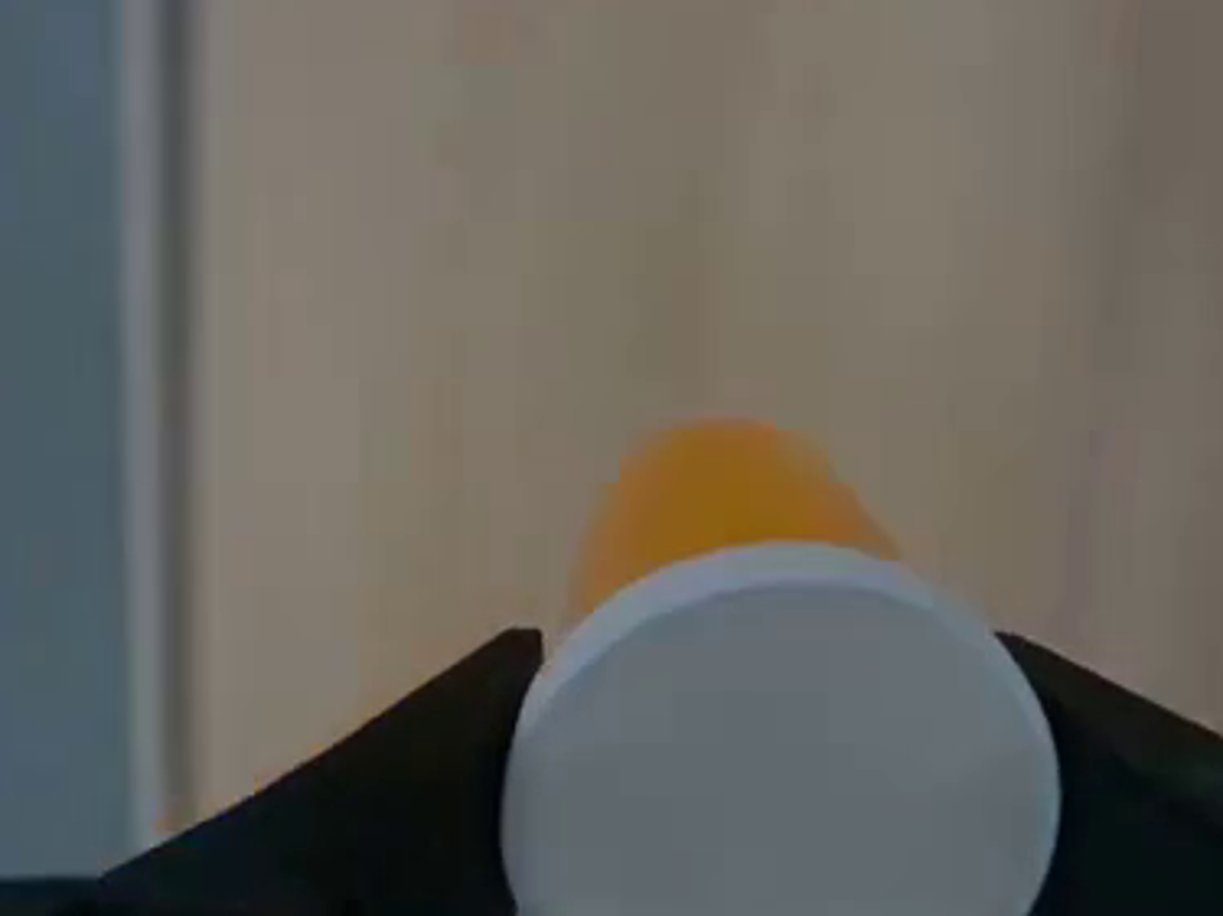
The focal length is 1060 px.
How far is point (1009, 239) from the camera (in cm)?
21.3
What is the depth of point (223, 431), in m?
0.245
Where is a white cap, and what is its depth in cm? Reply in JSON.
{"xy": [784, 770], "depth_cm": 8.2}
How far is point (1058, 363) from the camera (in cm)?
25.6
